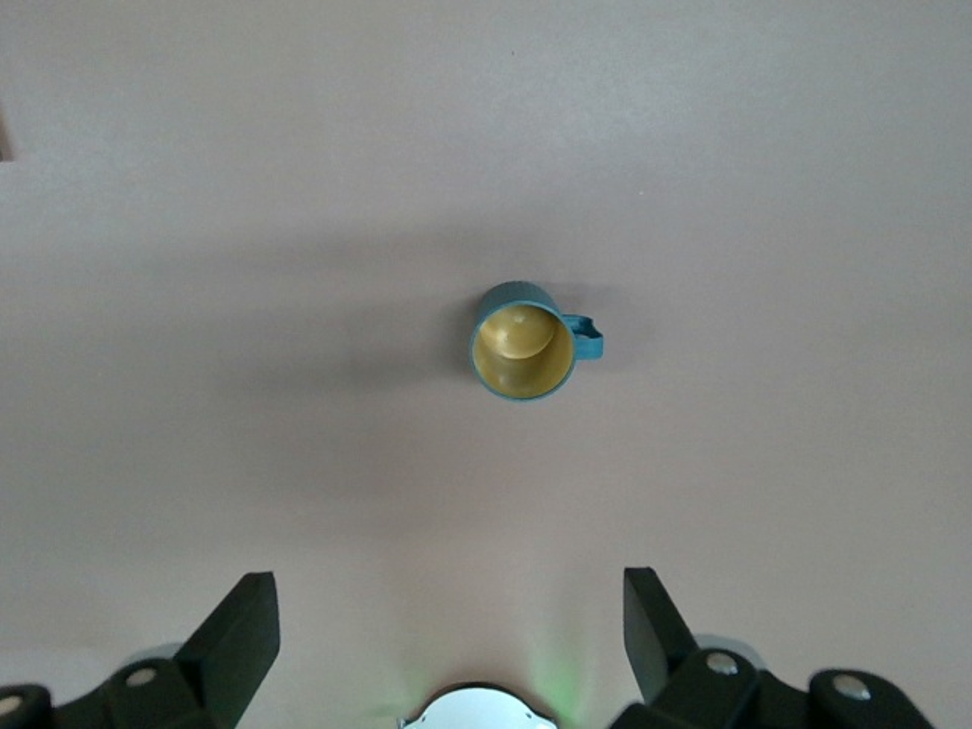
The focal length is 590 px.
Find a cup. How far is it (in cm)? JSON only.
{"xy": [527, 345], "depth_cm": 53.7}
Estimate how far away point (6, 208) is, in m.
0.51
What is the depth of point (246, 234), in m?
0.52
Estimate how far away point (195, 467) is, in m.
0.59
